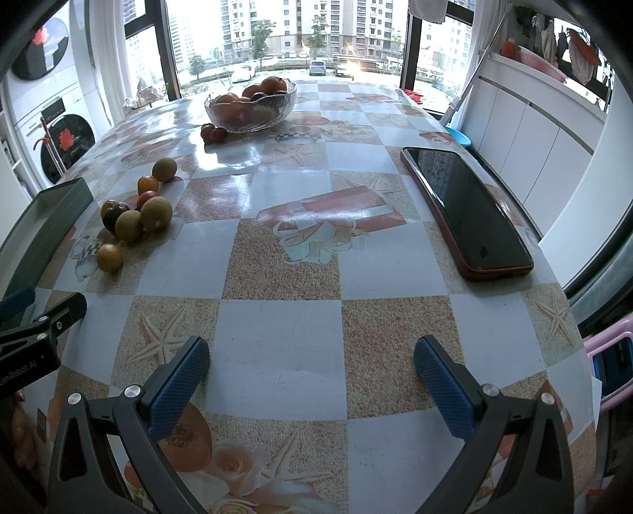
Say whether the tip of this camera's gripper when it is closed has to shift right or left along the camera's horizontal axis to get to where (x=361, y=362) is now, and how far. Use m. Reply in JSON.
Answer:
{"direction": "right", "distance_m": 0.024}

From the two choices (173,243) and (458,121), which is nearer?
(173,243)

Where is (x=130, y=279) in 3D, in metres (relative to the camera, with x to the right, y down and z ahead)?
(-0.128, 0.007, 0.139)

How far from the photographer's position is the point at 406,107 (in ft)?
1.106

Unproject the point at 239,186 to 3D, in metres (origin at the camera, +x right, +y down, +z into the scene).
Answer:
(-0.060, -0.071, 0.193)

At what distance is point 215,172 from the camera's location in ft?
0.688

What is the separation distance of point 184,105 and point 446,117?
5.550ft

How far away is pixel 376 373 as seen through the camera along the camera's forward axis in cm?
10.6

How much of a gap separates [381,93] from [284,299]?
48.5cm

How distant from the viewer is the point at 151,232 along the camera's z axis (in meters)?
0.165

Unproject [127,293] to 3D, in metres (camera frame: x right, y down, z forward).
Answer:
(-0.125, 0.016, 0.132)

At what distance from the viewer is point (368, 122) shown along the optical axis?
0.285m

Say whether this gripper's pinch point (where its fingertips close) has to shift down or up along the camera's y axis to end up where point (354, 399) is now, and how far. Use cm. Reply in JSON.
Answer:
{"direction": "down", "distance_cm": 2.3}

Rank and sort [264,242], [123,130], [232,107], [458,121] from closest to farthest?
[264,242] < [232,107] < [123,130] < [458,121]

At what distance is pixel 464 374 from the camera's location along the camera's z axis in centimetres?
7.1

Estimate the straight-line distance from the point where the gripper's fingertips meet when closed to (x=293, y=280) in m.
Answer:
0.033

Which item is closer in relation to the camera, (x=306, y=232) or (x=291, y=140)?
(x=306, y=232)

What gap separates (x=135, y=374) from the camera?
0.331ft

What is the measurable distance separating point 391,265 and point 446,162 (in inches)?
5.88

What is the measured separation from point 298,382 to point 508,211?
239 millimetres

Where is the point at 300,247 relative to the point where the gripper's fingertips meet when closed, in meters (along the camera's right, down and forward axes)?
(-0.007, -0.050, 0.022)

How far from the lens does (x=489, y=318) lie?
117 mm

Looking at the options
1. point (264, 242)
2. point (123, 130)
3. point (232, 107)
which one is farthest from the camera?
point (123, 130)

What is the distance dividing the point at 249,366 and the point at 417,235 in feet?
0.444

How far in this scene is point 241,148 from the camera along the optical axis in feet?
0.784

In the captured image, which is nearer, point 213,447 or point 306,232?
point 213,447

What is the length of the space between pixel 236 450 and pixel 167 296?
98mm
